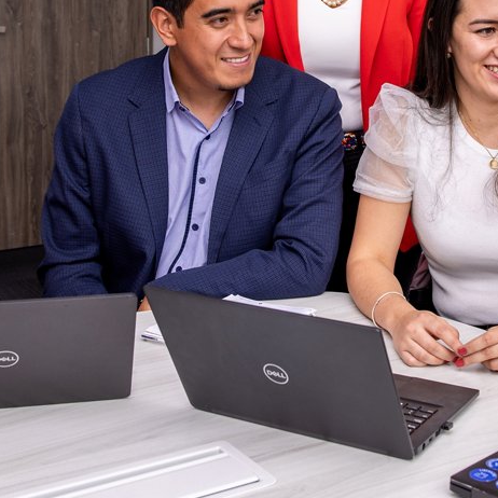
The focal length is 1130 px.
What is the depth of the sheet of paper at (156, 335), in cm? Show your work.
Endpoints: (143, 341), (313, 308)
True size ~ 31.0 cm
Size in the image = sqrt((313 - 143)**2 + (341 - 308)**2) = 173 px
Depth = focal length * true size / size in the image = 1130 * 31.0 / 173 = 202.5 cm
